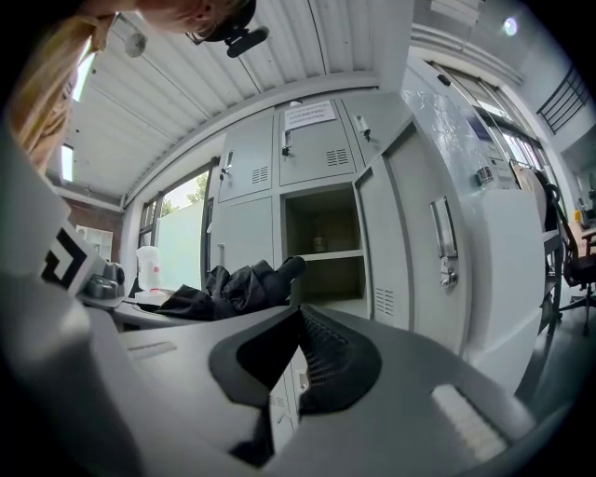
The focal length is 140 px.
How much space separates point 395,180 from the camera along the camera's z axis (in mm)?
244

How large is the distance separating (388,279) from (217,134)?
2070 mm

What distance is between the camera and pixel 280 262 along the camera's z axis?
0.420 metres

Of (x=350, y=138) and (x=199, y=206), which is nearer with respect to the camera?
(x=350, y=138)

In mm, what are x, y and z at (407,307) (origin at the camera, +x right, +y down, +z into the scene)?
(202, 133, 208)

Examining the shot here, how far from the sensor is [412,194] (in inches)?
8.20

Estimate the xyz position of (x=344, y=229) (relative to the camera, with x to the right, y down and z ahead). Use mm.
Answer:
(241, -39, 740)

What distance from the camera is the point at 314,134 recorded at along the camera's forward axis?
45.2cm

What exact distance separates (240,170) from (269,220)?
27.6cm

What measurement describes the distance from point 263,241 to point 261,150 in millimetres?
375

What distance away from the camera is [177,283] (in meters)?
1.556

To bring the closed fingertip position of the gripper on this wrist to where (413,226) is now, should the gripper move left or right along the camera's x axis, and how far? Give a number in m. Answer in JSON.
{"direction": "right", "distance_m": 0.213}

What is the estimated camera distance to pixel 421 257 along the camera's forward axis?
0.644 ft

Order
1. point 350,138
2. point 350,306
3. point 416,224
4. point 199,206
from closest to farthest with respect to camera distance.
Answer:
point 416,224 < point 350,138 < point 350,306 < point 199,206

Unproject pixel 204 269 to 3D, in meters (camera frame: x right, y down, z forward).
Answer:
(-1.062, 0.367, 1.371)

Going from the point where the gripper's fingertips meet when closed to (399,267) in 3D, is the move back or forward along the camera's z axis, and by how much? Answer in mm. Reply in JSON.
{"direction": "forward", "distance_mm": 129}

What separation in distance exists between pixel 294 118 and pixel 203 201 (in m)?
1.642

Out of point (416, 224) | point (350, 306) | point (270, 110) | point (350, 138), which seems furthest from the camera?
point (270, 110)

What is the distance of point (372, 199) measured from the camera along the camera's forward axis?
32.6cm

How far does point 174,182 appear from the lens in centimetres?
194.4

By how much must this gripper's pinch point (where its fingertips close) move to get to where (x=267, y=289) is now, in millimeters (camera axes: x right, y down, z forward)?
(-30, 8, 50)

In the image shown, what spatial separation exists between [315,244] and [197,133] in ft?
6.508

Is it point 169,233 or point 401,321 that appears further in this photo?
point 169,233

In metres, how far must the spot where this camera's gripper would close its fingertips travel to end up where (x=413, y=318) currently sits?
0.258

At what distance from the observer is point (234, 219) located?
0.494 metres

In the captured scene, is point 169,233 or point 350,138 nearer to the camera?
point 350,138

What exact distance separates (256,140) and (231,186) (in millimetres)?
235
